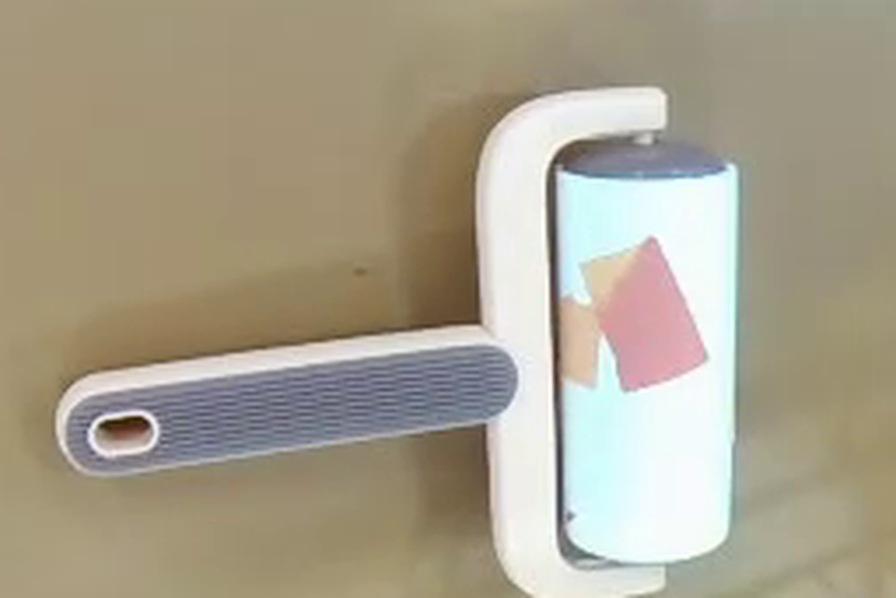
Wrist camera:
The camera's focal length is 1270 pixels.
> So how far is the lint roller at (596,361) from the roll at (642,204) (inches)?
1.6 in.
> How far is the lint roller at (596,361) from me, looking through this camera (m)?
0.301 m.
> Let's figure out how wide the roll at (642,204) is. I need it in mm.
42 mm.
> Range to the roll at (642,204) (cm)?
28.2 cm.
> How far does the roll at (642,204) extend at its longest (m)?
0.105 m.
